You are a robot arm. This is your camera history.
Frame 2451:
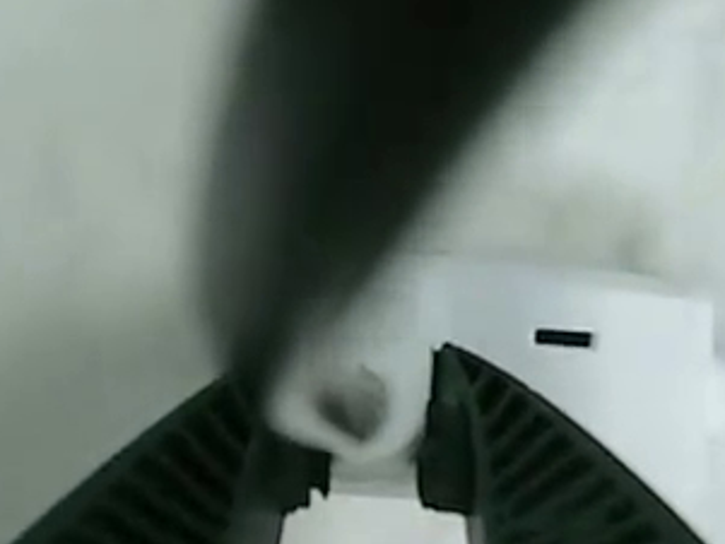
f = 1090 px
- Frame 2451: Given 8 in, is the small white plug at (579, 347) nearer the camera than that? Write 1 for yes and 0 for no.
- 1
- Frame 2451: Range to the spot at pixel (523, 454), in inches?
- 4.4 in
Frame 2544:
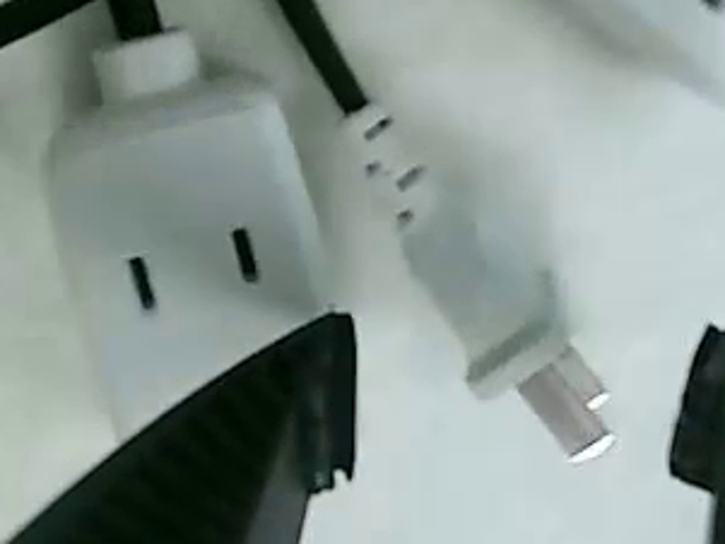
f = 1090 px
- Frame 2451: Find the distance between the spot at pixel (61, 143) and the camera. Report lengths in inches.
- 6.1 in
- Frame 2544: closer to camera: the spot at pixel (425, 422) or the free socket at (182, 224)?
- the free socket at (182, 224)
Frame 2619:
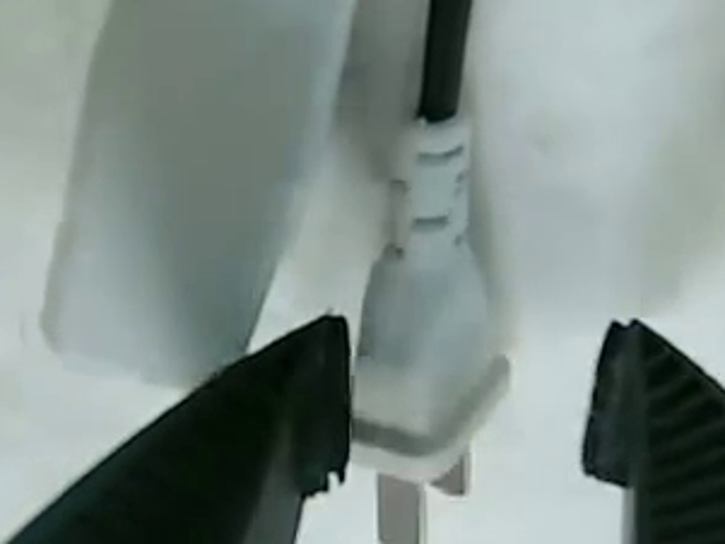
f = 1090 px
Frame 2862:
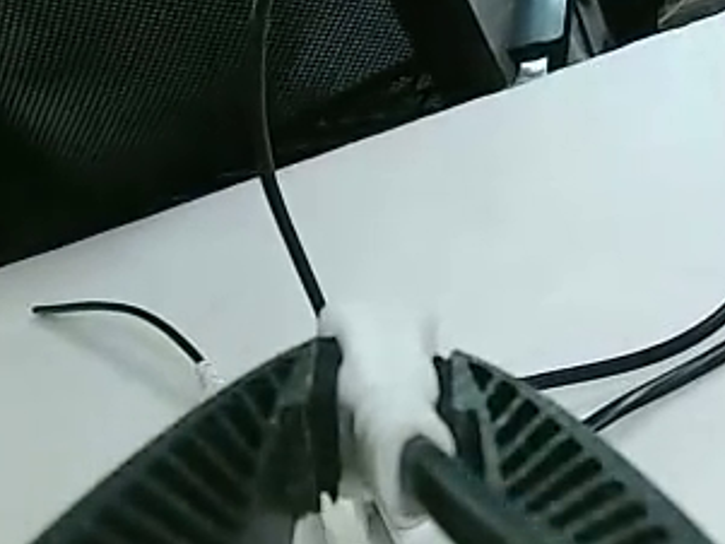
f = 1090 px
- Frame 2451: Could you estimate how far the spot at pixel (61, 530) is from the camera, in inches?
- 3.8 in
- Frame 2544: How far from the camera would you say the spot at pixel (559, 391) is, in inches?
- 6.1 in
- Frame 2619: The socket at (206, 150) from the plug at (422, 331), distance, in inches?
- 1.4 in
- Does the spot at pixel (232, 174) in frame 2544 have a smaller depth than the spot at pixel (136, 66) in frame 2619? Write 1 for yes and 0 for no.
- 0
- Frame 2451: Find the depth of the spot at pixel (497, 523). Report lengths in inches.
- 4.0 in
